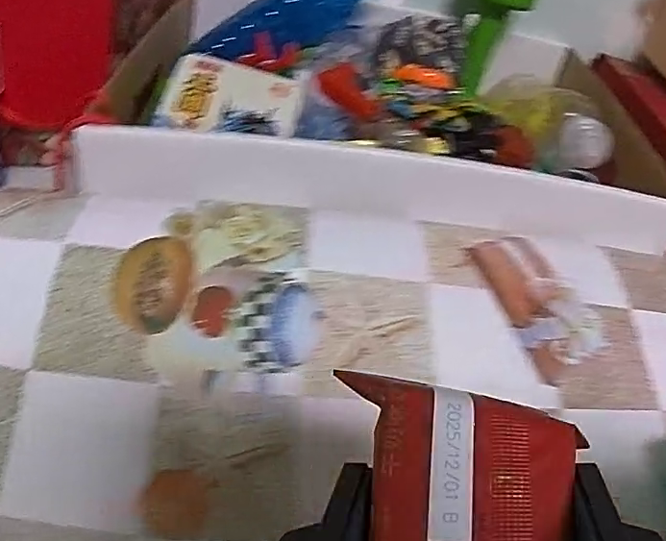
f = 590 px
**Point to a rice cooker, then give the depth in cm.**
I don't see a rice cooker.

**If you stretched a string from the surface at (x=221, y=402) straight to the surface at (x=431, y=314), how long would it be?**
approx 10.9 cm

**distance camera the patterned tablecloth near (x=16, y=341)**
About 24.4 cm.

